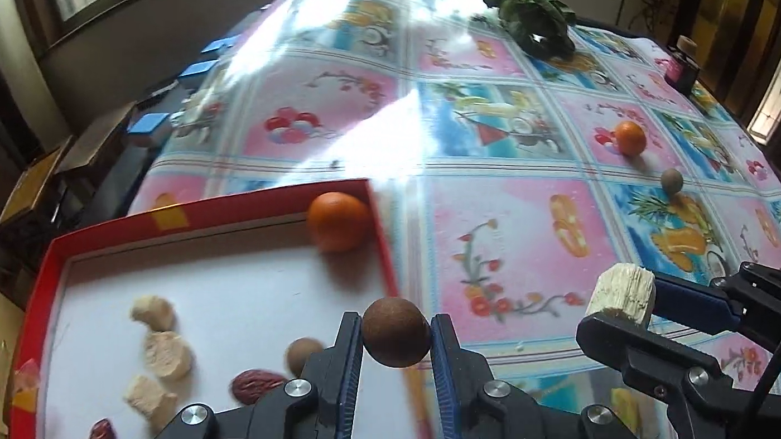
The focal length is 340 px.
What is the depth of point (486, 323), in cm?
18.0
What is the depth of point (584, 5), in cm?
99.9
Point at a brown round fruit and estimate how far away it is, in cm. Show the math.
Location: (394, 326)
Edges: (361, 332), (430, 332)
Apparent span = 430 - 361 = 69 px
Actual span ~ 2.3 cm
Depth = focal length * actual span / apparent span = 340 * 2.3 / 69 = 11.3 cm
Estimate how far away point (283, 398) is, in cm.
7.5
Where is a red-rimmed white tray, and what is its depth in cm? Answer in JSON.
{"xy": [242, 273], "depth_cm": 19.2}
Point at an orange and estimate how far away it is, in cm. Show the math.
Location: (338, 220)
Edges: (307, 222), (372, 222)
Apparent span = 372 - 307 = 65 px
Actual span ~ 3.7 cm
Depth = focal length * actual span / apparent span = 340 * 3.7 / 65 = 19.4 cm
